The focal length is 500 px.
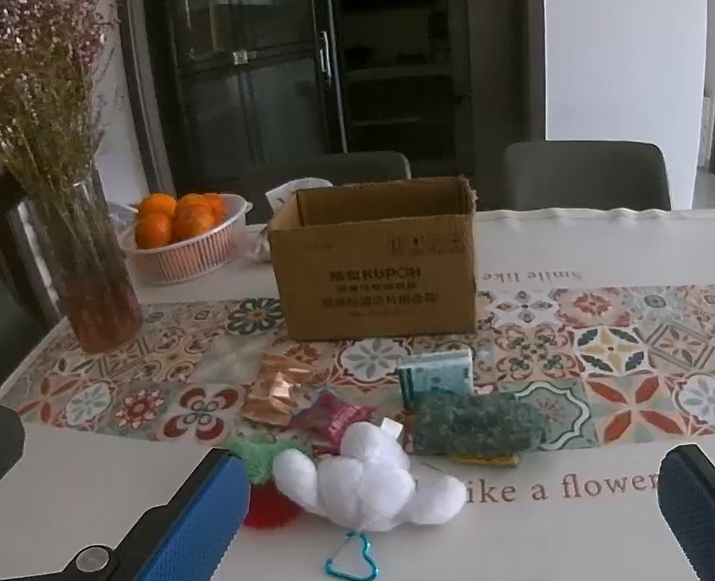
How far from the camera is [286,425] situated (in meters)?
0.501

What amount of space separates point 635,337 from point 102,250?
0.725m

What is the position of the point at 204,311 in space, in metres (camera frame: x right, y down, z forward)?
(-0.238, 0.030, 0.747)

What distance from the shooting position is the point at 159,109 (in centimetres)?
190.0

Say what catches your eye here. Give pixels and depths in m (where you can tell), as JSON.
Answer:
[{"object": "gold crinkled packet", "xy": [278, 388], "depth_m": 0.515}, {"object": "small teal box", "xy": [435, 373], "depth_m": 0.473}, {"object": "red wrapper", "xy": [334, 416]}]

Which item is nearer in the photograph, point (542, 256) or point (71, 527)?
point (71, 527)

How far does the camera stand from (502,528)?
0.356 meters

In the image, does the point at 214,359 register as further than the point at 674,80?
No

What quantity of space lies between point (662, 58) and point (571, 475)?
63.53 inches

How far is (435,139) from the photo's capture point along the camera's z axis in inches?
77.25

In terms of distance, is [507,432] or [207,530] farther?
[507,432]

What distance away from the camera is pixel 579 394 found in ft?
1.543

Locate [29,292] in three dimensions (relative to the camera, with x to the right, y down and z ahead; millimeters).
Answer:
(-1556, -5, 1984)

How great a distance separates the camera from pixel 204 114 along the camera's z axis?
192.1 cm

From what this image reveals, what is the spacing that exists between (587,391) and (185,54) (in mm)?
1956

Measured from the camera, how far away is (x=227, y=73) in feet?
5.961

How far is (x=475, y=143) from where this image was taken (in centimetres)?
189.5

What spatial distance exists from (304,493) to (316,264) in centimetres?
27.7
